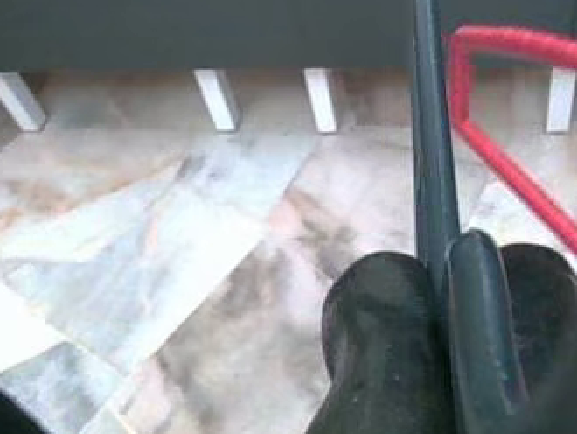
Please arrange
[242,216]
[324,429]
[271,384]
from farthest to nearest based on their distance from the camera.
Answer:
1. [242,216]
2. [271,384]
3. [324,429]

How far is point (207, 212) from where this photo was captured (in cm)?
113.4

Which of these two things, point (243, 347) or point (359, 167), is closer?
point (243, 347)

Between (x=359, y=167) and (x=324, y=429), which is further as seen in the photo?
(x=359, y=167)

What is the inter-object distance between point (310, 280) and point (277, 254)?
0.239 ft

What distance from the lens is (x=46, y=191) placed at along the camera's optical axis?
49.16 inches

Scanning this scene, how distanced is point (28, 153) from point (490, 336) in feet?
4.404

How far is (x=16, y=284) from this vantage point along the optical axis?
1.134m

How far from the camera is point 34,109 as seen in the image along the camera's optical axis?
1.320 m

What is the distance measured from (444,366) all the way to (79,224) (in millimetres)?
1161

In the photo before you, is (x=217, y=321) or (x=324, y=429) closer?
(x=324, y=429)

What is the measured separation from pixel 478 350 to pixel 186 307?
98.0cm

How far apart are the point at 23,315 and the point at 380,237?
1.765 ft

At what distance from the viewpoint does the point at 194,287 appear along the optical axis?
3.440 ft

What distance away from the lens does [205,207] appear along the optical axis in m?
1.143

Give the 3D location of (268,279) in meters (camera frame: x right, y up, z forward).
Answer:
(-0.025, -0.091, 1.027)

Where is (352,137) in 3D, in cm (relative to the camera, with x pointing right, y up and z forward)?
(10.9, 13.0, 116.6)

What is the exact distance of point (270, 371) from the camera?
3.066 ft

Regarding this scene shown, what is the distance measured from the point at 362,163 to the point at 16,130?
661mm

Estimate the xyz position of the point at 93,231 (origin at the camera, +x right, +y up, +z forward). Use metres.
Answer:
(-0.303, -0.025, 1.166)

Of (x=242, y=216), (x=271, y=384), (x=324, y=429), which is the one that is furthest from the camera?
(x=242, y=216)

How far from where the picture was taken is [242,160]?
1189mm

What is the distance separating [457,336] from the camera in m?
0.072
